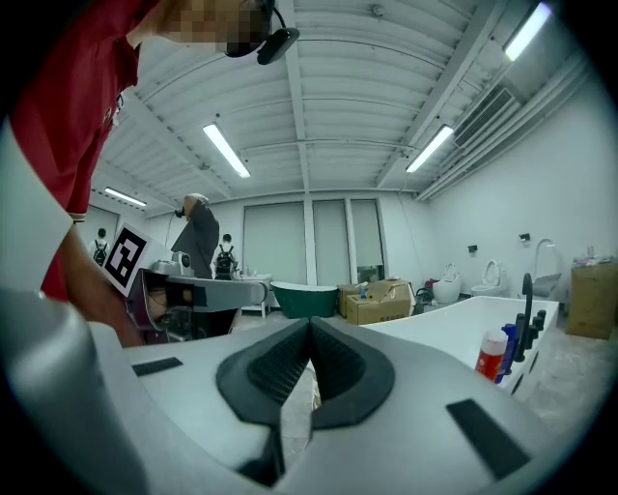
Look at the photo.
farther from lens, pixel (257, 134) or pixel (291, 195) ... Pixel (291, 195)
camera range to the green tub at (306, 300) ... 246 cm
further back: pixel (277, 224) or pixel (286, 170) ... Pixel (277, 224)
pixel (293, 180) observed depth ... 320 cm
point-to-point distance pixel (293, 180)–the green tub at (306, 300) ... 260 cm
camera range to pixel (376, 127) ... 176 cm
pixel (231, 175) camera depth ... 278 cm
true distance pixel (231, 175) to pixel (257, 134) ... 131 cm
